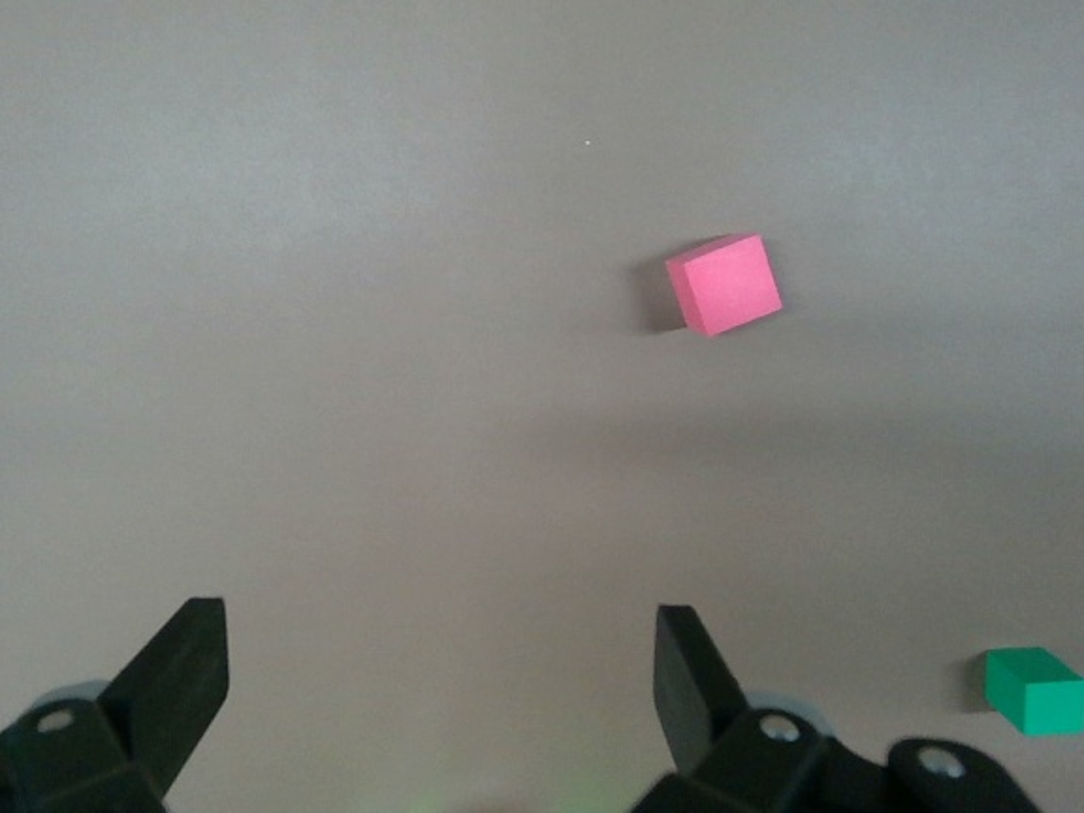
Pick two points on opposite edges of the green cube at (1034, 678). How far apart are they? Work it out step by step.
Physical span ≈ 7.2 cm
Endpoints: (1034, 648), (1034, 734)
Span in the image = 734 − 648 = 86 px
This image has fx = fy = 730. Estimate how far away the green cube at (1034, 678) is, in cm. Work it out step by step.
Distance from the camera = focal length × physical span ÷ span in the image = 730 × 7.2 ÷ 86 = 61.1 cm
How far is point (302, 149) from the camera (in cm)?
58.6
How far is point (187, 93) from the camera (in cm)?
58.0
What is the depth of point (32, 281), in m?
0.610
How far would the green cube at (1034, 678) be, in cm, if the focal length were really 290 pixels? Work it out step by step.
Distance from the camera = focal length × physical span ÷ span in the image = 290 × 7.2 ÷ 86 = 24.3 cm
